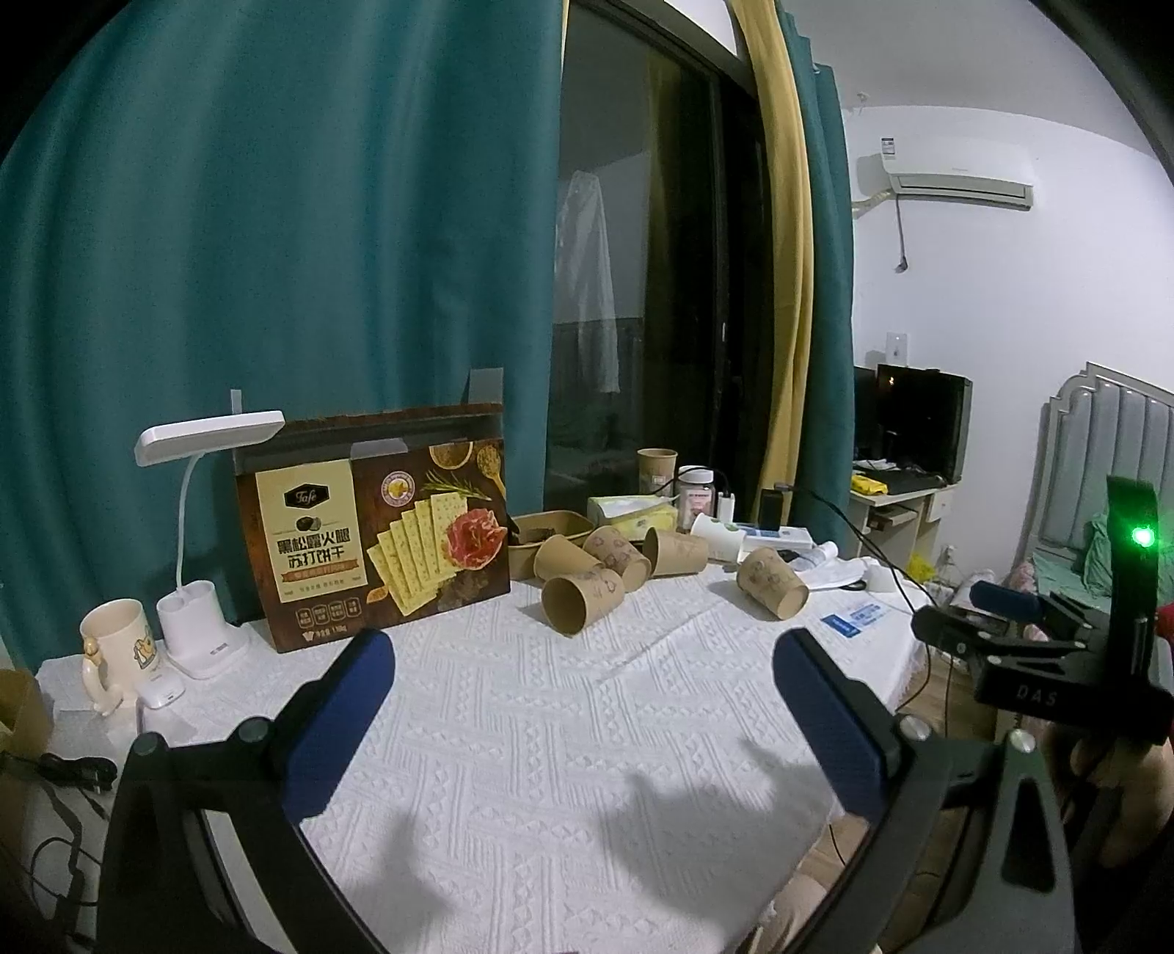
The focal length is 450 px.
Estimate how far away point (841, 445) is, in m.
1.10
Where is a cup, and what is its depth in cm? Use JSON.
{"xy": [585, 597], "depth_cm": 49.6}
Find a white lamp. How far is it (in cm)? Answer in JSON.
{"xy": [218, 647], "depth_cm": 38.9}
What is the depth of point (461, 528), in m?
0.55
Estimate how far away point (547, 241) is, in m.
0.57
